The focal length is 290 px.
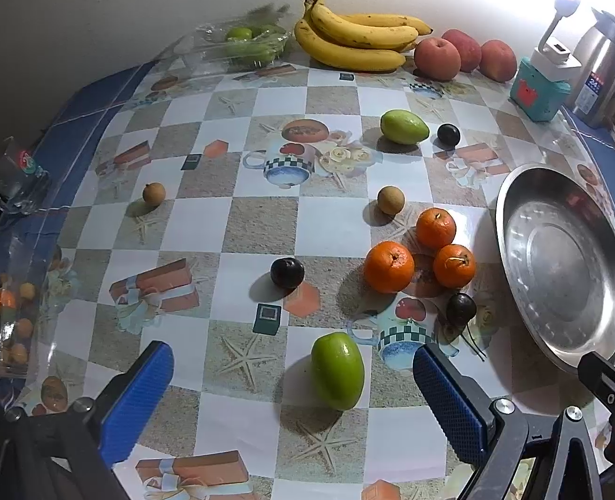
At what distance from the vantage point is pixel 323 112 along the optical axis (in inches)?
12.93

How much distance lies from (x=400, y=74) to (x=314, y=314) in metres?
0.378

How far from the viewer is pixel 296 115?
0.329 m

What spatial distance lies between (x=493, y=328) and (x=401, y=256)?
11.5 cm

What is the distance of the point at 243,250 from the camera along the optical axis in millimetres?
257

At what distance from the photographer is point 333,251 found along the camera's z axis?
0.253 meters

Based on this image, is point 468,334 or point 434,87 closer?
point 468,334

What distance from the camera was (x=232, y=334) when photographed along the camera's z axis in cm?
22.4

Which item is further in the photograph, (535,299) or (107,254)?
(107,254)

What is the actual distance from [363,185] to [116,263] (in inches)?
10.66

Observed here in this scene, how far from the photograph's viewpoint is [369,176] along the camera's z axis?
28.5cm

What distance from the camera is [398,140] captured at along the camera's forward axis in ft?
0.950

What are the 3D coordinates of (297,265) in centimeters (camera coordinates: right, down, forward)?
(-0.8, 1.2, 22.8)

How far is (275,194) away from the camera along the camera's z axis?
0.281 metres

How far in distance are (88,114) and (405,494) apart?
72.9 centimetres

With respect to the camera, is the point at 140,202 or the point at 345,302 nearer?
the point at 345,302

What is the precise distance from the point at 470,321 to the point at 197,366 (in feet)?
0.775

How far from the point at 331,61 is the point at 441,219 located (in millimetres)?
295

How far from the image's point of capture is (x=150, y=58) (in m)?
0.457

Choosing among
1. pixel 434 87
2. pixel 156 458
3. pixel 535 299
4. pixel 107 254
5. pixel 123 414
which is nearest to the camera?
pixel 123 414

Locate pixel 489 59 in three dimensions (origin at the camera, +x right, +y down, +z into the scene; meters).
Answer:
(0.323, -0.333, 0.348)

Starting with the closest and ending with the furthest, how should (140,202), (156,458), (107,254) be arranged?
(156,458) < (107,254) < (140,202)

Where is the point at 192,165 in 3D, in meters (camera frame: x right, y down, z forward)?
(-0.132, -0.099, 0.306)
